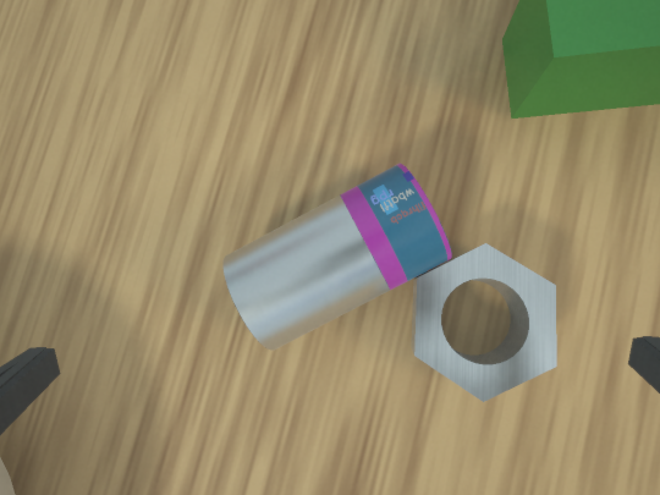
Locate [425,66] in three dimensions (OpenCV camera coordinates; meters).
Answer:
(0.034, -0.065, 0.159)

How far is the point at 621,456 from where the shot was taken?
0.140 metres

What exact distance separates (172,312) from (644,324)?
0.156 meters

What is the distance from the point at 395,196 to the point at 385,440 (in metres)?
0.081

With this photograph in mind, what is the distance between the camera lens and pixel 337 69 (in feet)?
0.537

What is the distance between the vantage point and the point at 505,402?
0.145m

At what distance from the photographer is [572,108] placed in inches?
5.79

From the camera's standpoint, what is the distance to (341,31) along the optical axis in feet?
0.541

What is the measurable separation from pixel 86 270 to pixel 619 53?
0.598 ft

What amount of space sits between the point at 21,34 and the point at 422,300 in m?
0.191

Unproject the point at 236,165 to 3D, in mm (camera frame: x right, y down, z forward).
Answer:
(-34, -30, 165)

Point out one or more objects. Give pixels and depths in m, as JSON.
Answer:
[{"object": "battery", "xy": [335, 258], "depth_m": 0.124}, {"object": "block", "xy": [617, 28], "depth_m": 0.112}, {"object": "nut", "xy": [521, 339], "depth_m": 0.131}]

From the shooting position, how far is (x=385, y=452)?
0.487ft

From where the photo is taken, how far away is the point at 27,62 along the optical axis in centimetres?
18.1

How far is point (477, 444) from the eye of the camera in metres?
0.145
